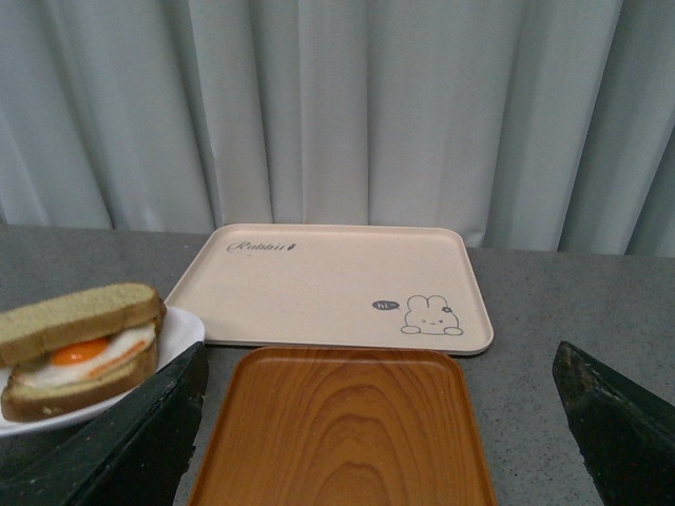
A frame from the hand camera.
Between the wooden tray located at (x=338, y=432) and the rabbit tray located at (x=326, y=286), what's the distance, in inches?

8.6 in

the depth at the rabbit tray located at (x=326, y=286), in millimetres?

543 mm

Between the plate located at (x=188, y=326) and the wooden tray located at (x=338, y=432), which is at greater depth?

the plate

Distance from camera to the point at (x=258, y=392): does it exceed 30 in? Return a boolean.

false

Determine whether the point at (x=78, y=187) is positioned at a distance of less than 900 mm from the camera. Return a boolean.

true

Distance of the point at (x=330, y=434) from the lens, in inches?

14.0 in

